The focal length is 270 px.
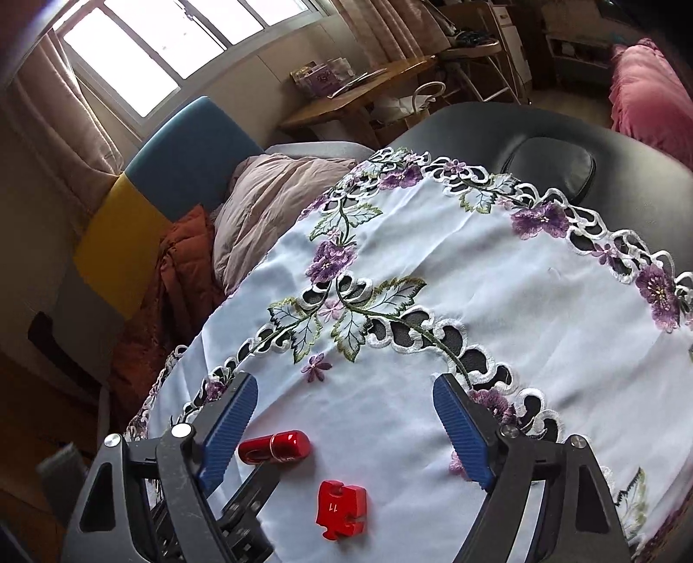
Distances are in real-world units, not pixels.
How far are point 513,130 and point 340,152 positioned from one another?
34.0cm

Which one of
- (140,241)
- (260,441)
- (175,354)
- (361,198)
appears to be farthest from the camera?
(140,241)

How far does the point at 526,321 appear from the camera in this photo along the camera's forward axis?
0.523 ft

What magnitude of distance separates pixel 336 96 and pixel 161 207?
2.315 ft

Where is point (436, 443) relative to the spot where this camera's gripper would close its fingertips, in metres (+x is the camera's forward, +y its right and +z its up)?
(0.024, 0.060, -0.058)

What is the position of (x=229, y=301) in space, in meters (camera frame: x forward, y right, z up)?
(0.375, -0.174, 0.002)

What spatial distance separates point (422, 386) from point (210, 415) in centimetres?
14.6

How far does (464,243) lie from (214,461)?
240mm

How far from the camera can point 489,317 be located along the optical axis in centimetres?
17.8

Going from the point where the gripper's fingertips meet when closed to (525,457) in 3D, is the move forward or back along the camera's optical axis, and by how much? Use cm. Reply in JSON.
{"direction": "back", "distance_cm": 7.5}

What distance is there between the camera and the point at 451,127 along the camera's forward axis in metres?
0.336

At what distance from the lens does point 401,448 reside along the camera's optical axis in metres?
0.164

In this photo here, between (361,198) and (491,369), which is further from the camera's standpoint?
(361,198)

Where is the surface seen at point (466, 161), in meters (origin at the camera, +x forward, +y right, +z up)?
(0.277, 0.153, 0.179)

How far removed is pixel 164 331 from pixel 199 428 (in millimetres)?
613

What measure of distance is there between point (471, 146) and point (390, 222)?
17.7 cm

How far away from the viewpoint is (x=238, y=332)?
32.4 cm

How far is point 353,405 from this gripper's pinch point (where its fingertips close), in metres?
0.085

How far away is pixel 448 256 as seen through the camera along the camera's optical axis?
224 mm

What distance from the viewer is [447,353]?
0.183 metres

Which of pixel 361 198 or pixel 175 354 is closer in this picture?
pixel 361 198

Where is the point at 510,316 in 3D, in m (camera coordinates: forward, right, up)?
(0.169, 0.122, -0.010)

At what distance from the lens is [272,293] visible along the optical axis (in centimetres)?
32.7

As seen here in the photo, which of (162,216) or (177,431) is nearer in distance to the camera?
(177,431)

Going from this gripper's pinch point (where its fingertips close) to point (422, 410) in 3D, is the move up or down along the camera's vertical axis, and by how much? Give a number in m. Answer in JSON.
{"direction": "down", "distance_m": 0.039}

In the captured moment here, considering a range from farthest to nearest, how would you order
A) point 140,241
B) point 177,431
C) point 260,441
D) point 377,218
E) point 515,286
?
point 140,241 → point 377,218 → point 260,441 → point 515,286 → point 177,431

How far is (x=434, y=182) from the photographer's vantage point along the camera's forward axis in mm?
283
